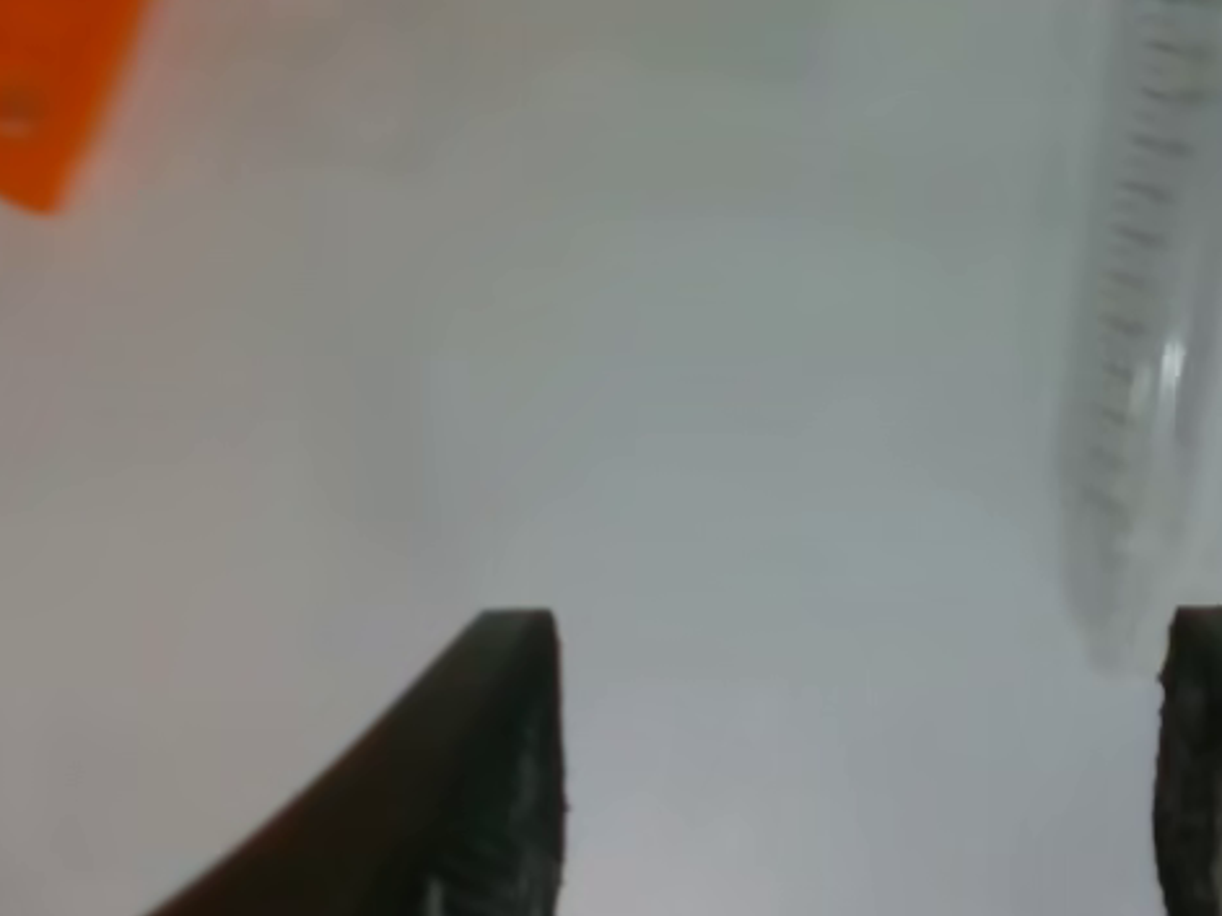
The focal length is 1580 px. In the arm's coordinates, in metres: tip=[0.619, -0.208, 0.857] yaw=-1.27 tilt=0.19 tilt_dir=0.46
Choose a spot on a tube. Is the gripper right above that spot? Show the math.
Tube: pixel (1171, 237)
Going straight down, the gripper lands at: (822, 362)
Offset right in the picture: about 0.049 m
Offset up in the picture: about 0.018 m
Picture right, in the arm's axes = (cos(yaw), sin(yaw)) = (cos(-1.27), sin(-1.27)) = (0.296, -0.955)
Picture up, in the arm's axes = (-sin(yaw), cos(yaw)) = (0.955, 0.296)
Move = offset right * picture right + offset up * picture up = 0.049 * (0.296, -0.955) + 0.018 * (0.955, 0.296) = (0.032, -0.041) m
Target = tip + move = (0.619, -0.208) + (0.032, -0.041) = (0.651, -0.249) m
Distance to move = sqrt(0.032^2 + (-0.041)^2) = 0.052 m
Lined up (within 0.02 m)? 0.052 >= 0.02, so no
